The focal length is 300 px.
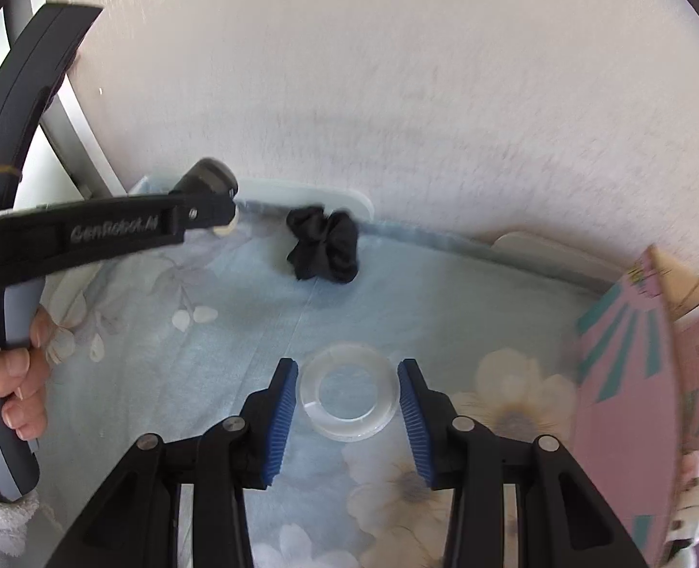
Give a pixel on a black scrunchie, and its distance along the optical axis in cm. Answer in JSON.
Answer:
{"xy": [322, 244], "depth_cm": 21.0}

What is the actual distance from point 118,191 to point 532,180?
0.435m

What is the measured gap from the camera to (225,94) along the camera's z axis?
16.8cm

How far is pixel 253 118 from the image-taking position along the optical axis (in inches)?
7.18

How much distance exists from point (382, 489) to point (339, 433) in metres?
0.058

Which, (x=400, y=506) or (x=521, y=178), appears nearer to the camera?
(x=400, y=506)

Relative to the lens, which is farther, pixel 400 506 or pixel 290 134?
pixel 290 134

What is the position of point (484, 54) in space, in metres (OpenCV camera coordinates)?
(0.075, -0.128, 0.113)

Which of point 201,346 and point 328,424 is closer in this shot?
point 328,424

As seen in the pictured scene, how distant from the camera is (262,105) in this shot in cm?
17.3

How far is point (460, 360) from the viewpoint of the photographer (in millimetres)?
187

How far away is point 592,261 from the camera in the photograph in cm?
19.3

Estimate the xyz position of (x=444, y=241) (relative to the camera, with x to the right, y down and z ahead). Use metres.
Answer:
(0.079, -0.035, 0.233)

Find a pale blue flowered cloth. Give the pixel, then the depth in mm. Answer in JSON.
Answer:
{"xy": [229, 319], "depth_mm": 211}

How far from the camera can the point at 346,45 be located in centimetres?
12.9

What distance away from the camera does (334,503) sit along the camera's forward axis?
139 mm

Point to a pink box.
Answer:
(621, 387)

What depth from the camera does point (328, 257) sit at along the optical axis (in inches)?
8.37

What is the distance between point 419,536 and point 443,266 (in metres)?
0.198

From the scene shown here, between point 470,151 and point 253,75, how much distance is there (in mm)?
154
